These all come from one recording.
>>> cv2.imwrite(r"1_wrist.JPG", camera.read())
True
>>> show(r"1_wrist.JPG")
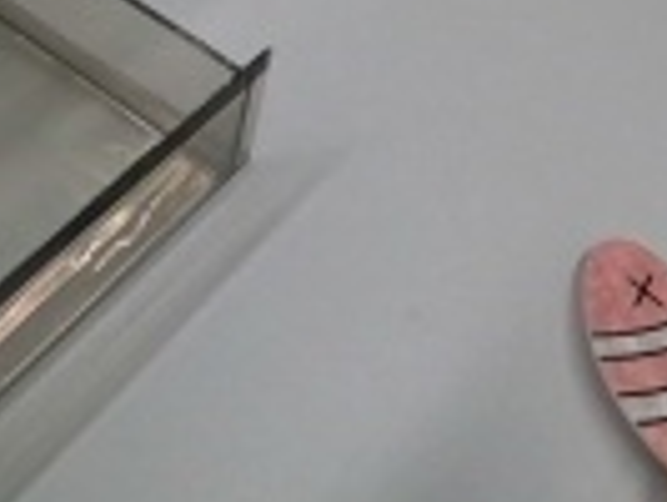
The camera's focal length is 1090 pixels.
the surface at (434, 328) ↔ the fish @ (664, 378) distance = 1.6 in
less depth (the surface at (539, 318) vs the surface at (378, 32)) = The surface at (539, 318)
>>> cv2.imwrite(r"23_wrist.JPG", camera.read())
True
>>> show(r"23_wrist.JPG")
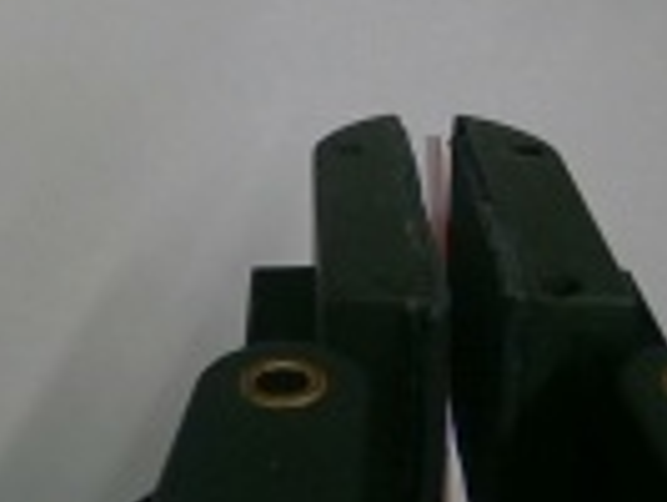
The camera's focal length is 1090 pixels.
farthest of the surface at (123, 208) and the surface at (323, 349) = The surface at (123, 208)
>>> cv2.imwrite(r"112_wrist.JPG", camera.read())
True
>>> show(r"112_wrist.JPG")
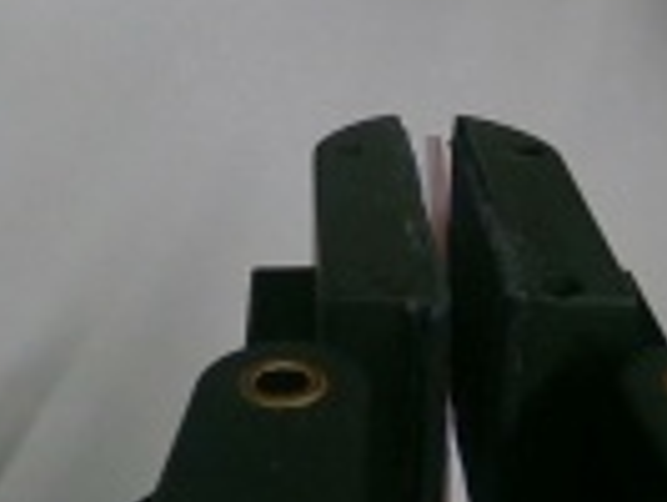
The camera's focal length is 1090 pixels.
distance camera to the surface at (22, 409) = 7.4 in
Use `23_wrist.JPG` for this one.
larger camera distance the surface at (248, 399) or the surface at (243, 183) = The surface at (243, 183)
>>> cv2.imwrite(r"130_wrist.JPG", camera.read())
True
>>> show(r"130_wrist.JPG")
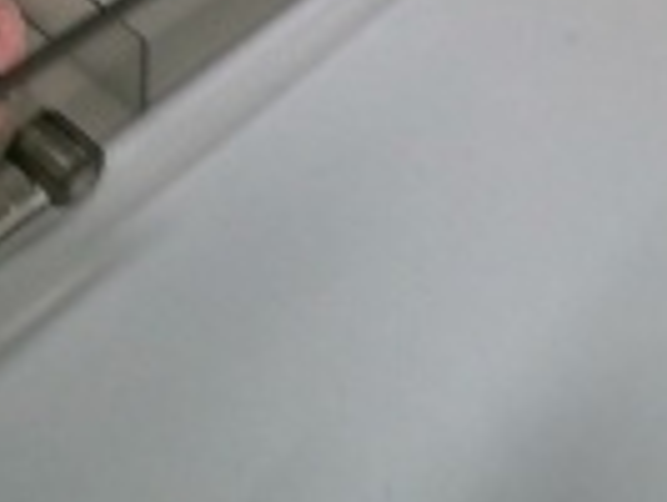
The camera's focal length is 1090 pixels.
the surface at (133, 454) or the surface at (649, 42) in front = The surface at (133, 454)
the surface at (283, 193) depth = 7.0 in
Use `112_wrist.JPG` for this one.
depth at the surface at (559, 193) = 3.7 in
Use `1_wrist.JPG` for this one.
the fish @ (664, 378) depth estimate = 7.4 in
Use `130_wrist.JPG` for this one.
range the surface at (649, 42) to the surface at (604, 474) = 3.5 in
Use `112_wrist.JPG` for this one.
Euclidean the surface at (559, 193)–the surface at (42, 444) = 4.8 in
